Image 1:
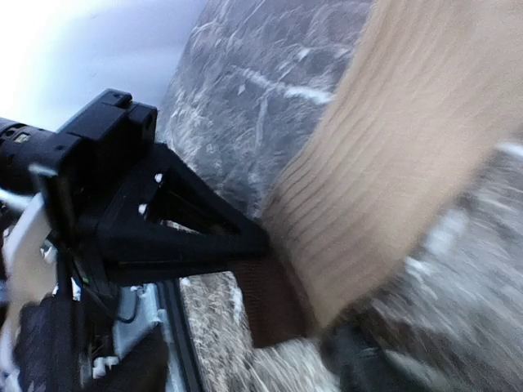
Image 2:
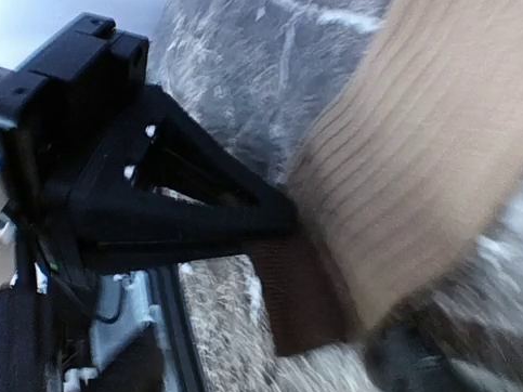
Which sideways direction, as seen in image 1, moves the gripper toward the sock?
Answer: right
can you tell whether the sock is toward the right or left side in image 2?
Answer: right
